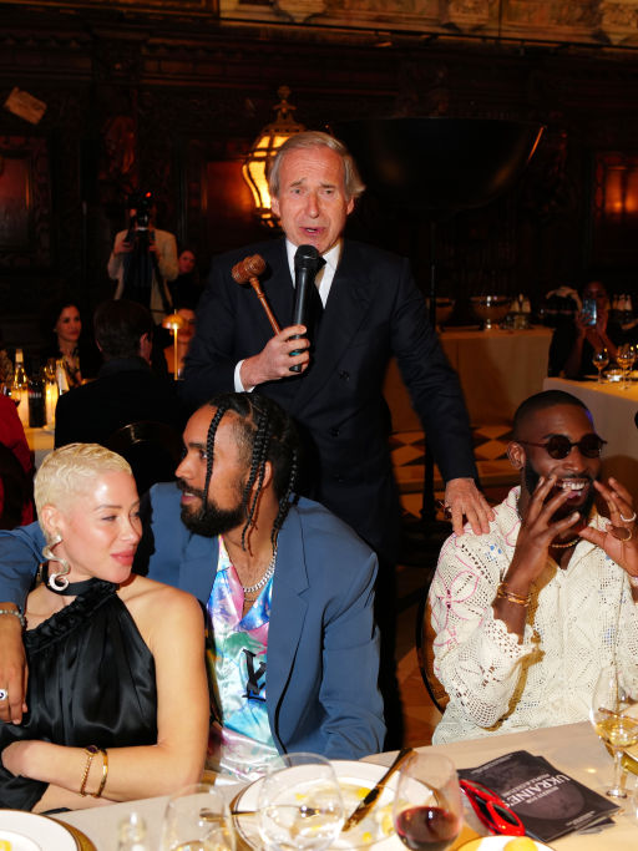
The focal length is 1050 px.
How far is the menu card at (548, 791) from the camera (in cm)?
164.5
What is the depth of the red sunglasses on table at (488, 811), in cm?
157.3
